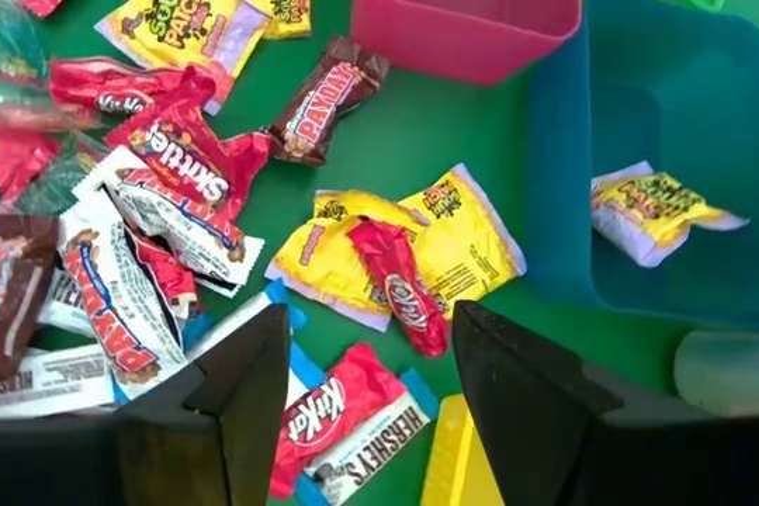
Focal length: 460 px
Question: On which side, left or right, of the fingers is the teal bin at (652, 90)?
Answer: Right.

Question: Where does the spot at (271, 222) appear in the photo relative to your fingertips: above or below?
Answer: Above.

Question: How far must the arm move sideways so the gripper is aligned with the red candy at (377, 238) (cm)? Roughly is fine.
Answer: Right by 2 cm.

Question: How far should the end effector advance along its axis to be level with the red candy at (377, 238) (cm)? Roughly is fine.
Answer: 14 cm.

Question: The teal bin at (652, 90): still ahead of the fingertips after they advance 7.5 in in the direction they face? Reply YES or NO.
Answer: YES.

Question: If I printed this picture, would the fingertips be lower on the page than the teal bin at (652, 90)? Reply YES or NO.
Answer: YES.

